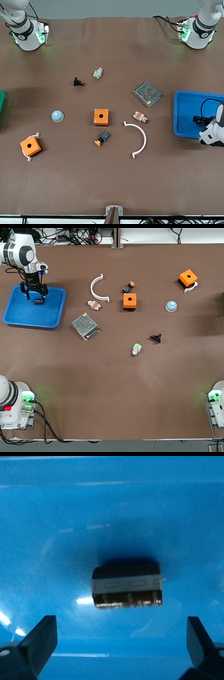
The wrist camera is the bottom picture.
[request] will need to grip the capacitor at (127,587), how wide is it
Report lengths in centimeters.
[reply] 2.7 cm
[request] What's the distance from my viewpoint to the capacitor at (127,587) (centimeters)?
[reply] Approximately 14.2 cm.
